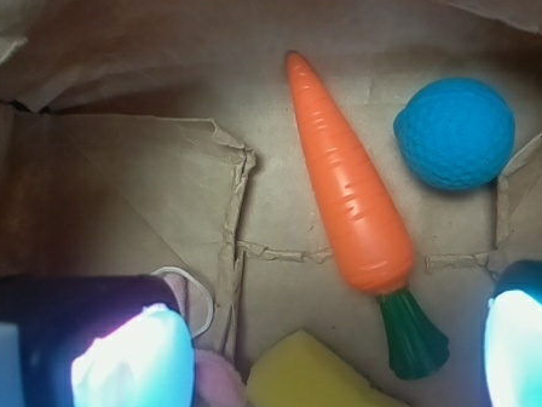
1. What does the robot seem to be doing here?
It seems to be reaching in to pick up one of the loose objects.
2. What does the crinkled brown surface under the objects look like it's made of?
Brown paper
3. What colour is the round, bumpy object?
The round, bumpy object is blue.
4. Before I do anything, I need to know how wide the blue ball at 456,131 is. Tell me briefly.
Close to 4.0 cm.
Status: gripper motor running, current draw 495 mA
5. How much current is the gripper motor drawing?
The gripper motor is drawing 495 mA.
